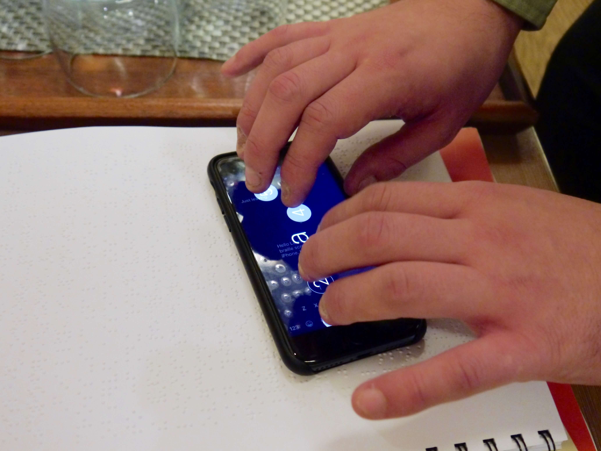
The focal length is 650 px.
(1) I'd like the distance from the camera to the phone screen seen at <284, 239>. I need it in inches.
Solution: Approximately 14.0 in.
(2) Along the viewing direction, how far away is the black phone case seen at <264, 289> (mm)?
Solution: Approximately 335 mm.
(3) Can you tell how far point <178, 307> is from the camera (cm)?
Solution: Approximately 33.3 cm.
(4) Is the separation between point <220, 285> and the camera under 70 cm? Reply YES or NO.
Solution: YES.
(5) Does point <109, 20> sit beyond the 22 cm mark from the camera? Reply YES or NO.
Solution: YES.
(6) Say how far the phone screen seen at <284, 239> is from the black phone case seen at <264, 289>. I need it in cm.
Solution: Approximately 3.4 cm.
